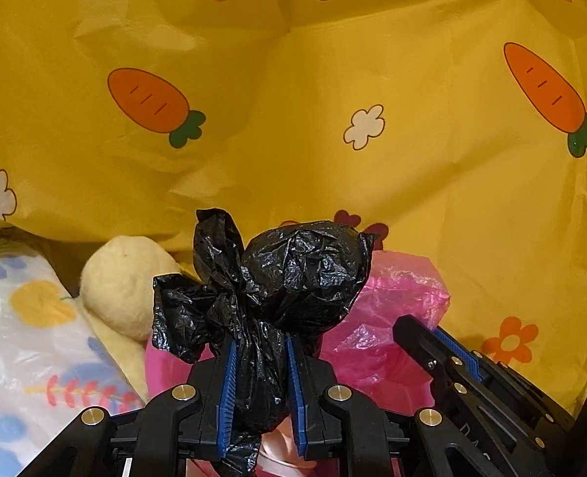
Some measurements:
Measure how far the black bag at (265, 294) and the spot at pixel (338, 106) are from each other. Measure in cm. 37.0
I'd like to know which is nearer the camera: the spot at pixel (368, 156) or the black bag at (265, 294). black bag at (265, 294)
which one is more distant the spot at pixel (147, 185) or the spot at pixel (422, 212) spot at pixel (147, 185)
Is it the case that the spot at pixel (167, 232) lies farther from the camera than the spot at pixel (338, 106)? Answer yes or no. yes
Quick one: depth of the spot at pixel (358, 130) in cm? 38.0
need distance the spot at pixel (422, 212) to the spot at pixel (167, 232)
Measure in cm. 40.9
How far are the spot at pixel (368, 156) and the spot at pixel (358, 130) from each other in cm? 4.1
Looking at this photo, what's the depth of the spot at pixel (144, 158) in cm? 40.5
